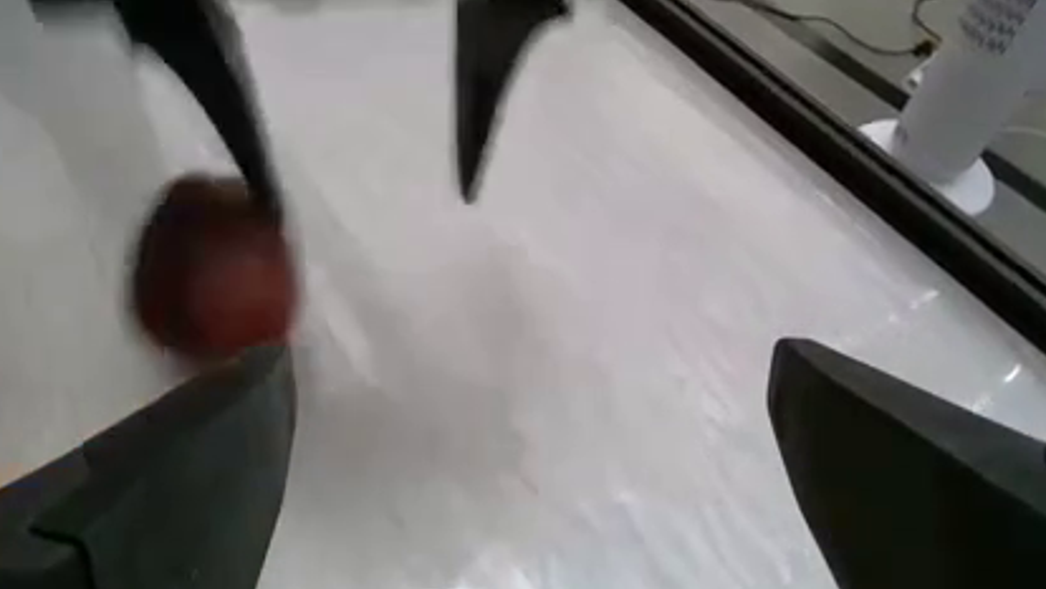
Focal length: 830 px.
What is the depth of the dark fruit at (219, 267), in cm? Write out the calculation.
Actual size ≈ 6.1 cm
Endpoints: (135, 267), (291, 267)
Size in the image = 291 - 135 = 156 px
Distance from the camera = focal length * actual size / size in the image = 830 * 6.1 / 156 = 32.5 cm
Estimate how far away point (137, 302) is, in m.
0.322
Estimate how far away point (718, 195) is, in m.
0.447
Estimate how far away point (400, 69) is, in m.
0.511
